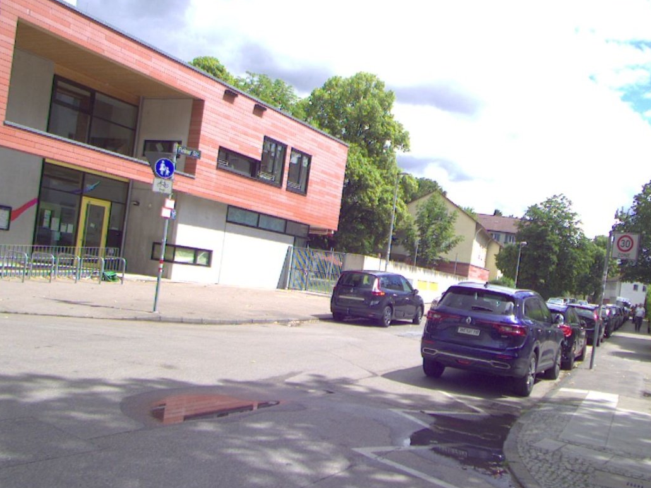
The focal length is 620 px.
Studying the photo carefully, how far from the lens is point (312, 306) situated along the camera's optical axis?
21.8 metres

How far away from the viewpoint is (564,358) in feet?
40.5

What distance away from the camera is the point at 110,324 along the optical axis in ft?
40.1

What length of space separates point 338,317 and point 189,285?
673 cm

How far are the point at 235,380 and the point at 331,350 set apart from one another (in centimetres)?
418

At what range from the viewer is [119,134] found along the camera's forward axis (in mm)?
27162

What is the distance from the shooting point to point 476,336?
30.9 ft

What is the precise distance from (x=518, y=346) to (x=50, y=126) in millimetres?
19810

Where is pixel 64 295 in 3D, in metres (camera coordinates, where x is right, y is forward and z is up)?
(-6.33, 15.97, -1.24)

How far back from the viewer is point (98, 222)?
27207 mm

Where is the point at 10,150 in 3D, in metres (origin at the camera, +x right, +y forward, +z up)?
(-10.28, 22.09, 2.89)

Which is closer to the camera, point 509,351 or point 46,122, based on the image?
point 509,351

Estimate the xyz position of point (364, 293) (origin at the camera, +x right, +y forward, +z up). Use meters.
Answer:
(1.15, 18.16, -1.42)

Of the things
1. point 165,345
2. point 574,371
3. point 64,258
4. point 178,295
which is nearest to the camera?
point 165,345

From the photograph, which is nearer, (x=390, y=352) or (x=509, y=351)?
(x=509, y=351)

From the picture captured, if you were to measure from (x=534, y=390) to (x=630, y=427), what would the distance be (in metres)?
2.67

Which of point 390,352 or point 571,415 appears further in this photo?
point 390,352

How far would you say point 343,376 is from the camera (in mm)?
9555

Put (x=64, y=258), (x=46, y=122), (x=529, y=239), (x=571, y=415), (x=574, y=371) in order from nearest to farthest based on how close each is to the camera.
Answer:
(x=571, y=415), (x=574, y=371), (x=64, y=258), (x=46, y=122), (x=529, y=239)

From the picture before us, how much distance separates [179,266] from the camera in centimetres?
2474

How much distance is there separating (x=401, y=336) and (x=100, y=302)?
7.44 m

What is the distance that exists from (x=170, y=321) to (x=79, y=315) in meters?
1.84

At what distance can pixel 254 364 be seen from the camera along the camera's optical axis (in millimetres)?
9497
